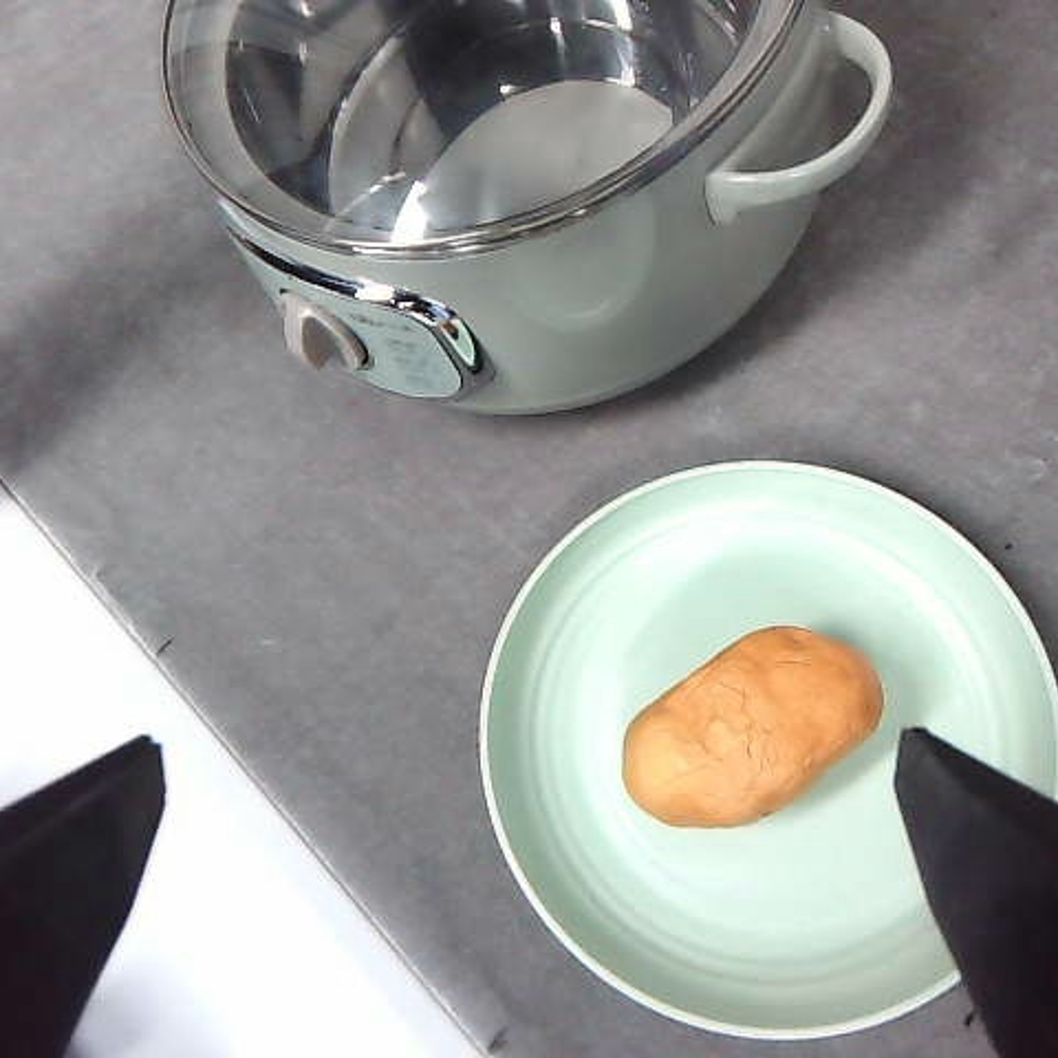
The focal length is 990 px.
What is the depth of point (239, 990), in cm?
39.2
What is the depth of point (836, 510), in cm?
37.7
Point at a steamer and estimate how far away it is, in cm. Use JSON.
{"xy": [578, 287], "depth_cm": 34.2}
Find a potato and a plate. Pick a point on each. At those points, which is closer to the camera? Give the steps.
Potato: at (754, 724), depth ≈ 32.5 cm
Plate: at (622, 882), depth ≈ 36.5 cm
Compare the depths: 32.5 < 36.5
Answer: potato
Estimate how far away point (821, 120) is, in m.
0.350
